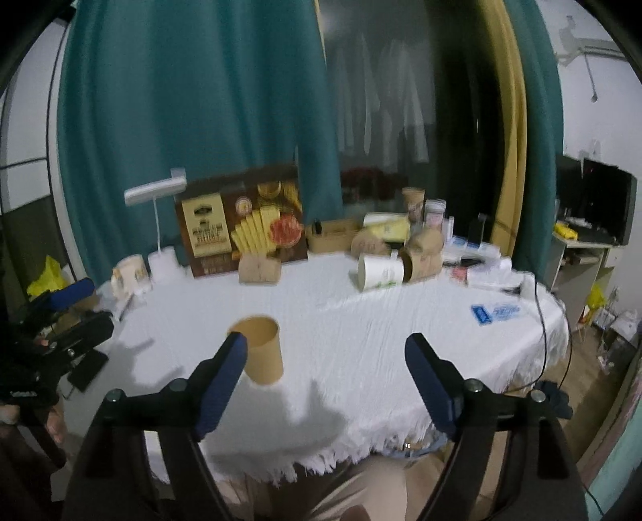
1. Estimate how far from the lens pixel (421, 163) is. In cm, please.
130.0 centimetres
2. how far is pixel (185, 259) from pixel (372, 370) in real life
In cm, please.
68.8 centimetres
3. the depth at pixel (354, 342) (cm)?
37.8 centimetres
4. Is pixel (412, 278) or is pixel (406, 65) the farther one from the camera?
pixel (406, 65)
